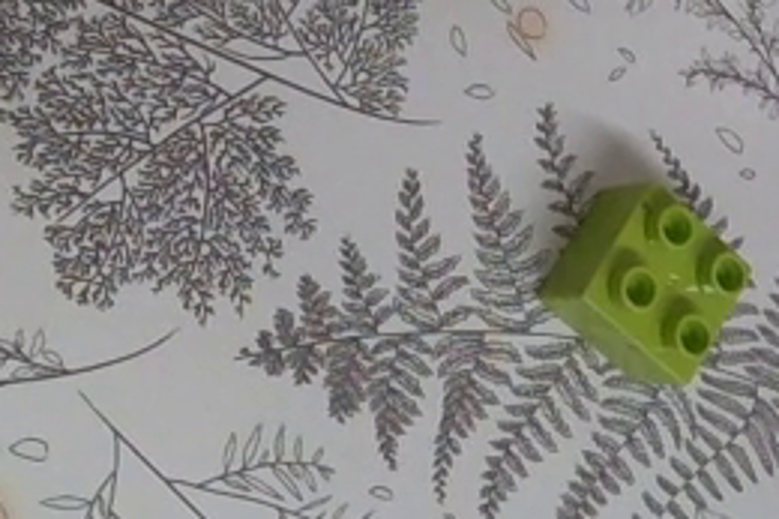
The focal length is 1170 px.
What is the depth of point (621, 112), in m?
0.273
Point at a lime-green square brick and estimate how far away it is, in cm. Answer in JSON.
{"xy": [648, 283], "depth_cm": 24.4}
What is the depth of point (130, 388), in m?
0.226
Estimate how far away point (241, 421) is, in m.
0.232
